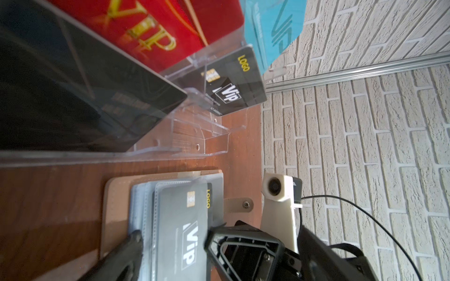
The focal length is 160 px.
Please report the distance between the lens and the grey VIP card seen at (181, 215).

12.6 cm

